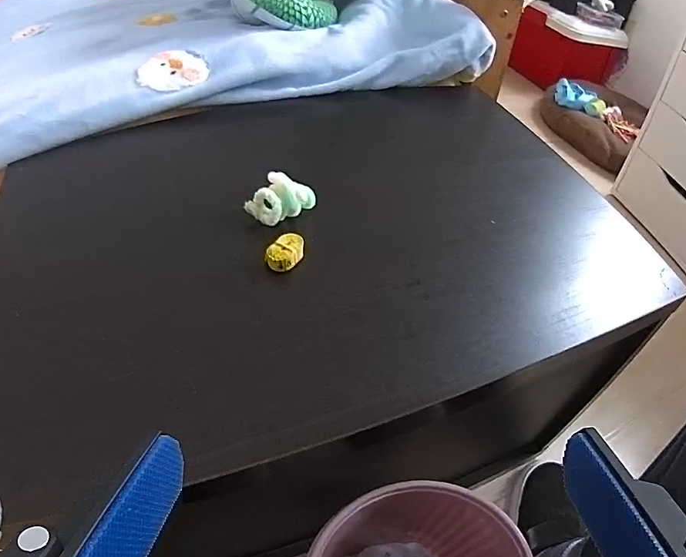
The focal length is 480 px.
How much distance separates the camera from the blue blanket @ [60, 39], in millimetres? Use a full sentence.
From the viewpoint of this photo, the blue blanket @ [60, 39] is 631 mm away.
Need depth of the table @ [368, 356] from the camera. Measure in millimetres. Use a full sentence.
From the lens, the table @ [368, 356] is about 292 mm away.
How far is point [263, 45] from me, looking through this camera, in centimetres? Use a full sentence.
Measured from the camera, point [263, 45] is 50.9 cm away.
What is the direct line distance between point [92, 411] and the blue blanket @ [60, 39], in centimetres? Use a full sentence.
Taking depth into account, point [92, 411] and the blue blanket @ [60, 39] are 70.5 cm apart.
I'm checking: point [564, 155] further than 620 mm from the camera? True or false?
True
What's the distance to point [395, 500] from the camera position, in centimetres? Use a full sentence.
The distance between the lens and point [395, 500] is 41.8 cm.
